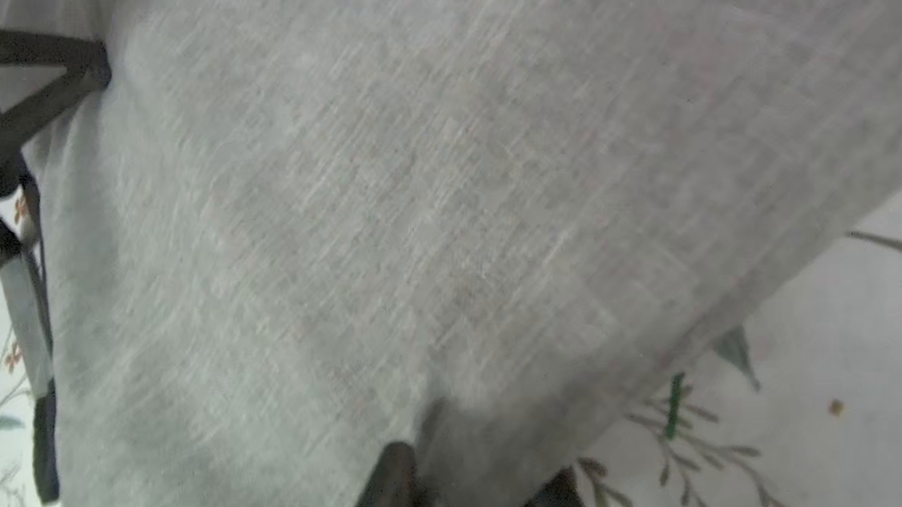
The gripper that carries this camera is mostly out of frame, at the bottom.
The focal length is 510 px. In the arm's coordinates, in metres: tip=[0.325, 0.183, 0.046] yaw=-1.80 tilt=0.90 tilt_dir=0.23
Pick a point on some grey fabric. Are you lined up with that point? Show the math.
Grey fabric: at (543, 20)
Where the gripper would land if lowered vertically: (539, 456)
Gap right in the image: about 0.021 m
Gap up in the image: about 0.081 m
Image right, in the arm's axes = (cos(yaw), sin(yaw)) = (cos(-1.80), sin(-1.80)) = (-0.227, -0.974)
Image up, in the arm's axes = (-sin(yaw), cos(yaw)) = (0.974, -0.227)
Move = gap right * image right + gap up * image up = 0.021 * (-0.227, -0.974) + 0.081 * (0.974, -0.227) = (0.074, -0.039) m
Target = tip + move = (0.325, 0.183) + (0.074, -0.039) = (0.399, 0.144) m
Length of the move = sqrt(0.074^2 + (-0.039)^2) = 0.084 m
Lined up (within 0.02 m)? 0.084 >= 0.02, so no
